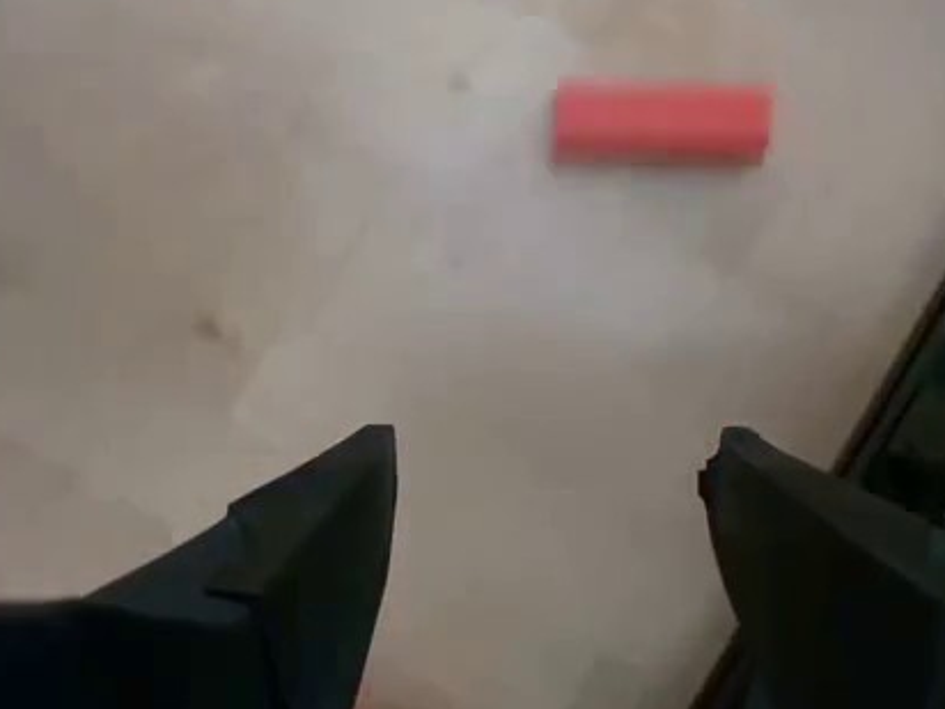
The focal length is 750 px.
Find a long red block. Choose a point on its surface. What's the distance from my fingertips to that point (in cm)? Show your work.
Where the fingertips would meet: pixel (561, 451), depth ~ 10.9 cm
Long red block: pixel (634, 122), depth ~ 26.9 cm
Forward = object depth - fingertip depth = 26.9 - 10.9 = 16.0 cm
Right of the fingertips ~ 4.2 cm
Down from the fingertips ~ -9.2 cm
Straight-line distance = sqrt(forward**2 + right**2 + down**2) = sqrt(16.0**2 + 4.2**2 + (-9.2)**2) = 18.9 cm
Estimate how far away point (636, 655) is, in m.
0.274
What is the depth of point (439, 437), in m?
0.276
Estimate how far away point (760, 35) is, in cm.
27.5
